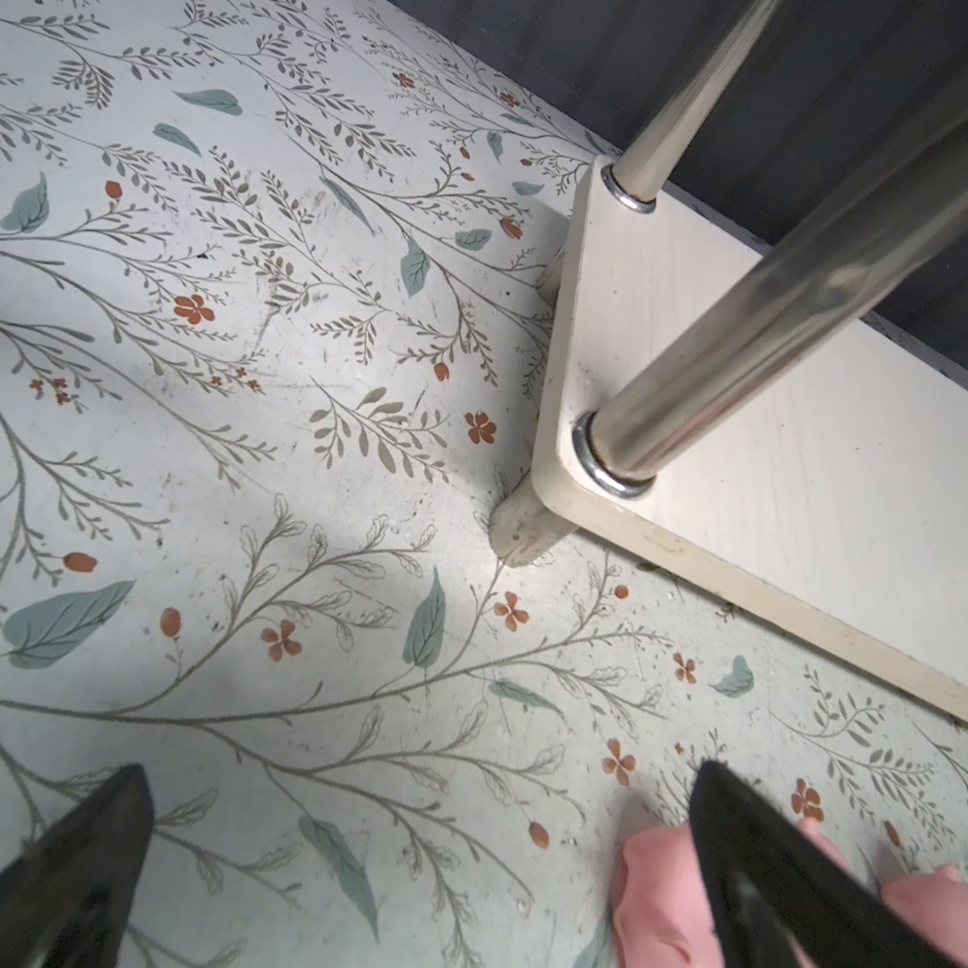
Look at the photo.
Robot, how far forward along the approach axis is the pink pig near (932,902) from your fingertips? 50 mm
What would it take, sideways and vertically, for the arm to point at the pink pig near (932,902)? 190 mm to the right, 130 mm down
